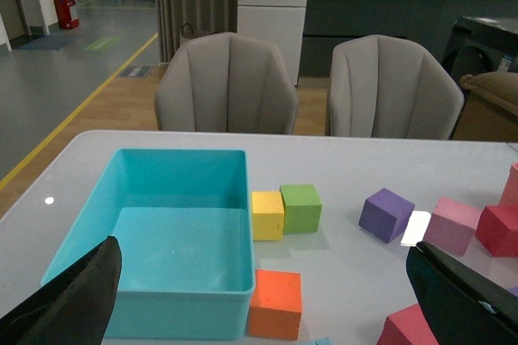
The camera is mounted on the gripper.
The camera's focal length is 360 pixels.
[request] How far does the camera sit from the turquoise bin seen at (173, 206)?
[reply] The turquoise bin seen at (173, 206) has a depth from the camera of 68.0 cm.
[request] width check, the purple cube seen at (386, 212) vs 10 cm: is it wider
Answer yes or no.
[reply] no
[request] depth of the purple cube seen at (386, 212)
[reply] The purple cube seen at (386, 212) lies at roughly 57.7 cm from the camera.
